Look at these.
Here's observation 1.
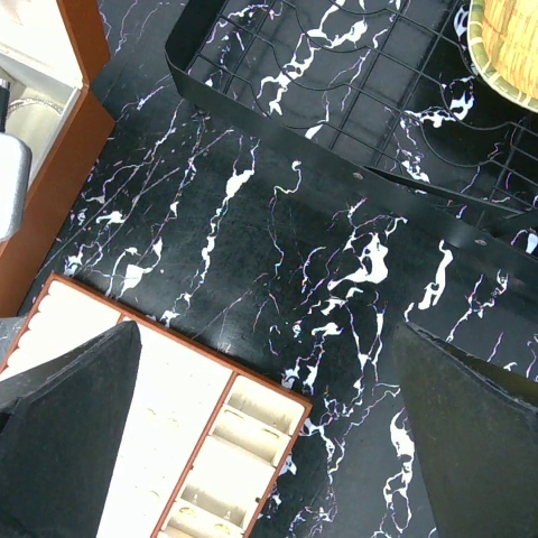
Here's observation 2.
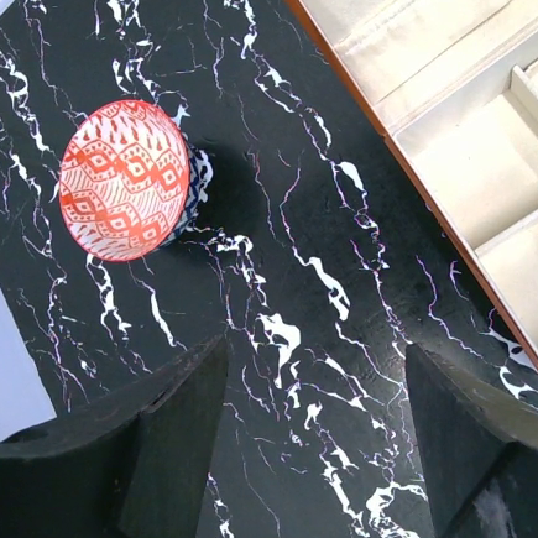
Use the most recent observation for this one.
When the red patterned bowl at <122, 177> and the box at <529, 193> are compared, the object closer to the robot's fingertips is the box.
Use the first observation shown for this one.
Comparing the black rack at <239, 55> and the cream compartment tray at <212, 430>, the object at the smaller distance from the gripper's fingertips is the cream compartment tray.
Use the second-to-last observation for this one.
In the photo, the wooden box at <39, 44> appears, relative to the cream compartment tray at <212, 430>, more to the left.
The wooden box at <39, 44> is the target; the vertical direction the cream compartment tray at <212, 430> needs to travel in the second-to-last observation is up.
